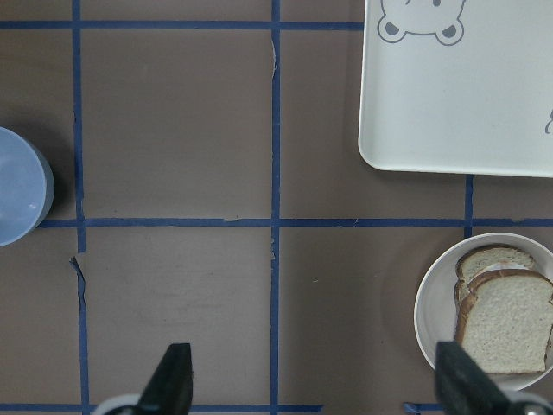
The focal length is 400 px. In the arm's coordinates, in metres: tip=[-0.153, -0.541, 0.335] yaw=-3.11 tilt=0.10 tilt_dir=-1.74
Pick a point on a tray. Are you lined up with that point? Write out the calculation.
Tray: at (458, 78)
Going straight down, the gripper lands at: (286, 251)
Error right in the image ≈ 0.214 m
Error up in the image ≈ 0.206 m
Image right, in the arm's axes = (cos(yaw), sin(yaw)) = (cos(-3.11), sin(-3.11)) = (-1.000, -0.032)
Image up, in the arm's axes = (-sin(yaw), cos(yaw)) = (0.032, -1.000)
Move = error right × image right + error up × image up = 0.214 × (-1.000, -0.032) + 0.206 × (0.032, -1.000) = (-0.207, -0.213) m
New position = tip + move = (-0.153, -0.541) + (-0.207, -0.213) = (-0.360, -0.754) m
Length of the move = √((-0.207)² + (-0.213)²) = 0.297 m
Lined up (within 0.02 m)? 0.297 ≥ 0.02, so no
